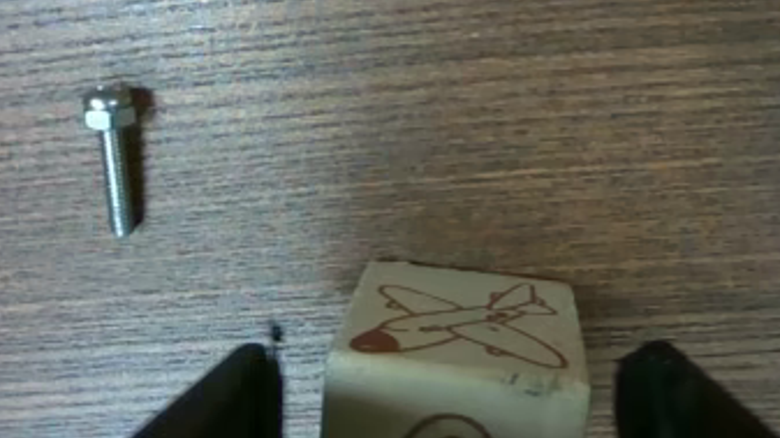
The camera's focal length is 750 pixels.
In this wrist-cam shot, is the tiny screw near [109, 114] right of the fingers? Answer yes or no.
no
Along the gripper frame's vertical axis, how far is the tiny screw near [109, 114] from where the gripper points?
up by 1.0 inches
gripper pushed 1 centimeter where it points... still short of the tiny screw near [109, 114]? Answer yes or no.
yes
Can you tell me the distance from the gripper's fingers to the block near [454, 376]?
0.5 inches
